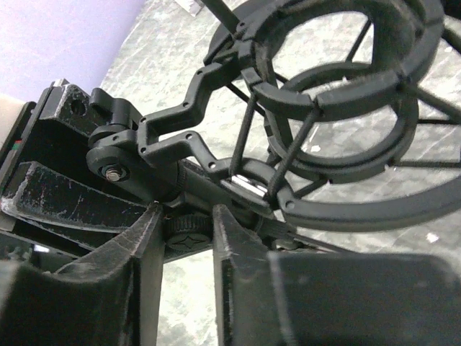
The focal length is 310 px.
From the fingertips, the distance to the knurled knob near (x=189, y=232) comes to 1.5 centimetres.
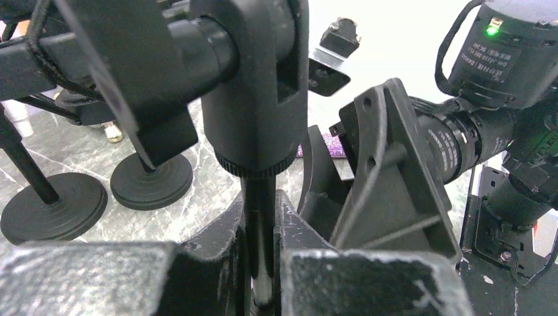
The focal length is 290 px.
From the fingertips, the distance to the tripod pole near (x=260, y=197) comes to 5.8 centimetres.
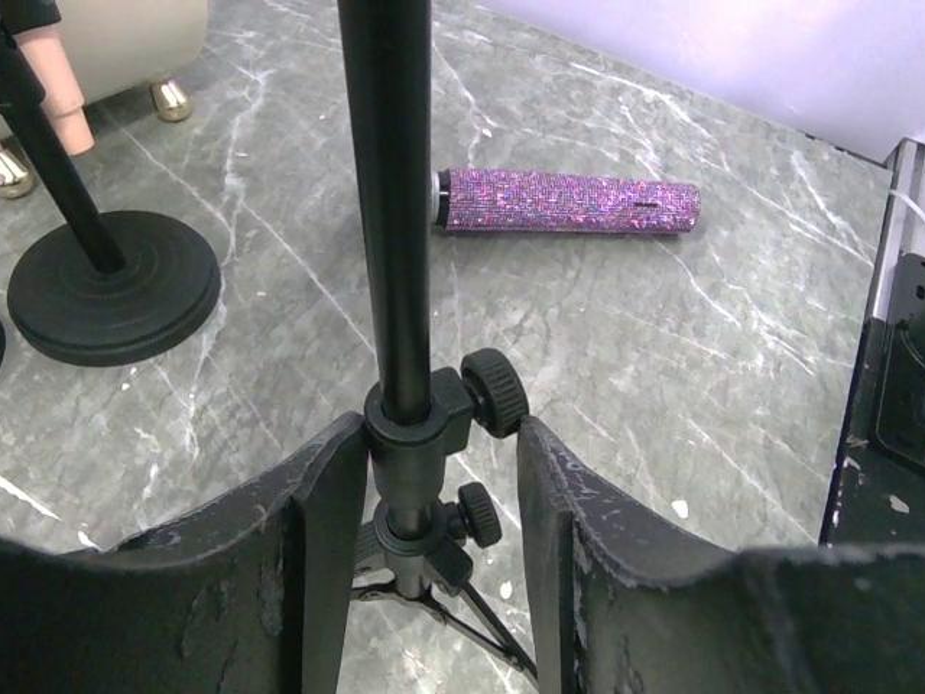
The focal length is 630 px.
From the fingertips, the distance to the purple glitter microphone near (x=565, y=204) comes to 30.8 centimetres.
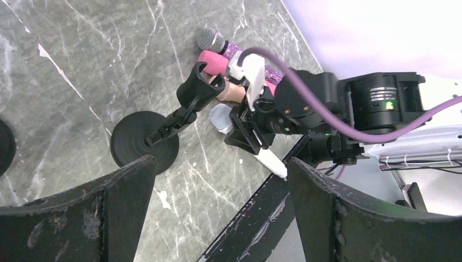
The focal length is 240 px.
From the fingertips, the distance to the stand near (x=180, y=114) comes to 11.9 centimetres.
